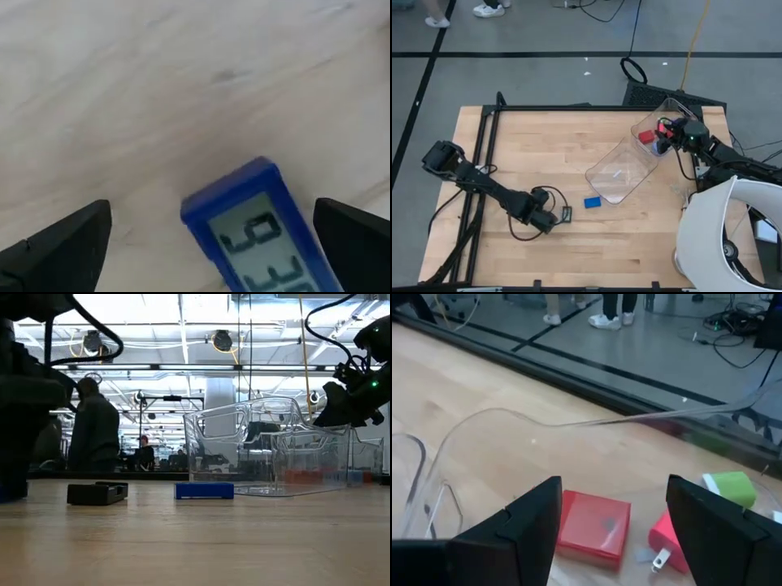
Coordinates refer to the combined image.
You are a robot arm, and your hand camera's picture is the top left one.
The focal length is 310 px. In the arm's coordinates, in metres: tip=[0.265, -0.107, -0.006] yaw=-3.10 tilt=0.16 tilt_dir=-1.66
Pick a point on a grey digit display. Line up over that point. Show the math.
Grey digit display: at (271, 248)
Going straight down, the gripper lands at: (211, 208)
Offset right in the image ≈ 0.021 m
Offset up in the image ≈ -0.014 m
Image right, in the arm's axes = (cos(yaw), sin(yaw)) = (cos(-3.10), sin(-3.10)) = (-0.999, -0.042)
Image up, in the arm's axes = (-sin(yaw), cos(yaw)) = (0.042, -0.999)
Move = offset right × image right + offset up × image up = 0.021 × (-0.999, -0.042) + (-0.014) × (0.042, -0.999) = (-0.022, 0.013) m
New position = tip + move = (0.265, -0.107) + (-0.022, 0.013) = (0.243, -0.094) m
Length of the move = √((-0.022)² + 0.013²) = 0.026 m
Already lined up (within 0.02 m)? 0.026 ≥ 0.02, so no
